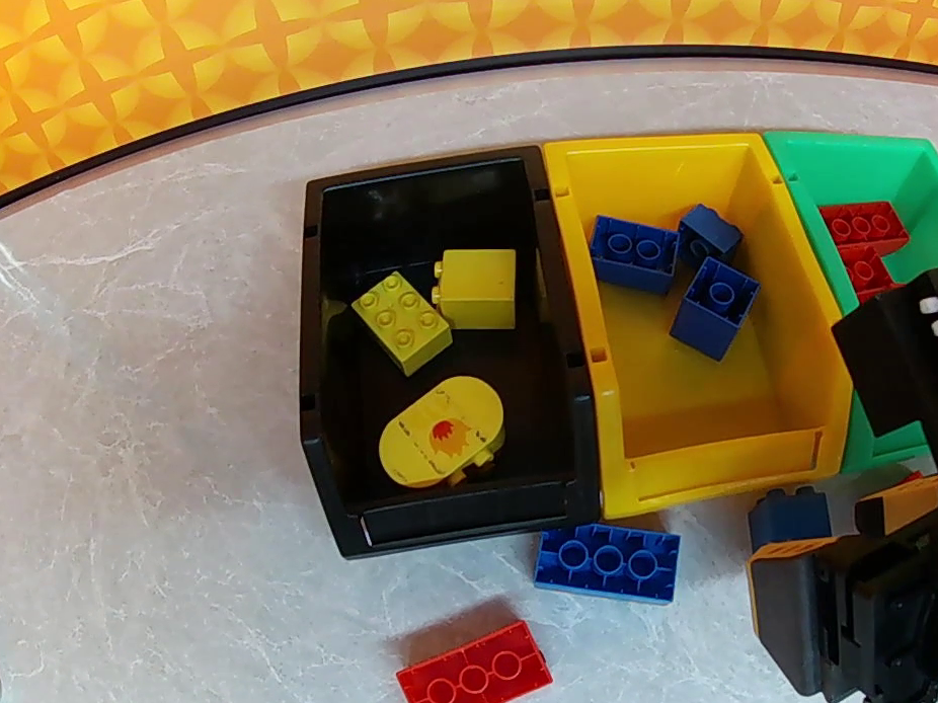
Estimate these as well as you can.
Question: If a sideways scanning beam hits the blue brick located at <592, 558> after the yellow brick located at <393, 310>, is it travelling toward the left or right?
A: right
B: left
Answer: A: right

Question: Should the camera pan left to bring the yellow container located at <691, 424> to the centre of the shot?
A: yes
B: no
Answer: B: no

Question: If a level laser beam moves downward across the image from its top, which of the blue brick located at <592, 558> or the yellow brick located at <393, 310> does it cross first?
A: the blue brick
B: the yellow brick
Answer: B: the yellow brick

